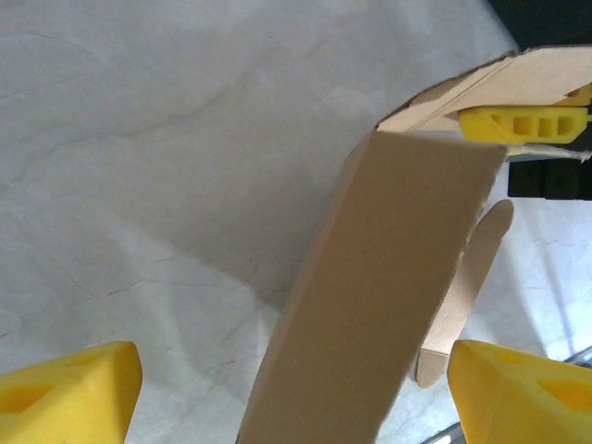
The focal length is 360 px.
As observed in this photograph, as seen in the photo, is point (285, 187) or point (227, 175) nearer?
point (227, 175)

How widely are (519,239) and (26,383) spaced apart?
573mm

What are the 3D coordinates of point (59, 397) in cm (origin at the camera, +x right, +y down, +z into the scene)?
(-4.2, 3.1, 6.5)

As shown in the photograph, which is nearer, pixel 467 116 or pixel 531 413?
pixel 531 413

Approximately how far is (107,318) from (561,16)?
62.8 centimetres

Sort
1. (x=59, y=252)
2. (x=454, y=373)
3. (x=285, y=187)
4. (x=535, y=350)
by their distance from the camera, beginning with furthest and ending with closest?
(x=535, y=350), (x=285, y=187), (x=59, y=252), (x=454, y=373)

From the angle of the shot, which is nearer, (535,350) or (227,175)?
(227,175)

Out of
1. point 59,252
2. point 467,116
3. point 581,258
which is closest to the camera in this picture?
point 467,116

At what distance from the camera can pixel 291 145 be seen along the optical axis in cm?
35.7

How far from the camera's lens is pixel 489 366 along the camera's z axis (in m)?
0.07

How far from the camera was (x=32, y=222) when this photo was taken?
0.844 feet

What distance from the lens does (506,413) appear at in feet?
0.23

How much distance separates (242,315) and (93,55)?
9.66 inches

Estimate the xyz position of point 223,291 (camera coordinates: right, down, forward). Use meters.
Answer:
(-0.058, 0.059, 0.314)

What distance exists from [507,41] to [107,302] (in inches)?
24.44

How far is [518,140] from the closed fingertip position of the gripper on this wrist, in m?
0.18

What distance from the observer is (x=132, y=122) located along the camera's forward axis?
0.29m

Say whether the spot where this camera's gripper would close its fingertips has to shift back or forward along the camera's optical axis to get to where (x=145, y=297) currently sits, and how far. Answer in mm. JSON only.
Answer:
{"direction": "forward", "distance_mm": 193}

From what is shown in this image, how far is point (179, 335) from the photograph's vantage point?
295 millimetres

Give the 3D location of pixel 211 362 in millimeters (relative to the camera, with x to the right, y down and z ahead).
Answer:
(-67, 117, 304)

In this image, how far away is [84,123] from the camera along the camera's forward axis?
0.910 feet

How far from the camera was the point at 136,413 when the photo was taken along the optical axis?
276 mm

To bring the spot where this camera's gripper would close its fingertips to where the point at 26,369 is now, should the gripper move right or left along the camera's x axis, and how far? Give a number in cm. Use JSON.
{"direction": "left", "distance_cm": 5.5}

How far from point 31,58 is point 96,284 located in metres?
0.17

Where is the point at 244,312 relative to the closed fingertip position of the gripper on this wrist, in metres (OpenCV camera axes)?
(-0.041, 0.043, 0.228)

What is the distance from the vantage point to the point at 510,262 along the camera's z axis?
0.49 m
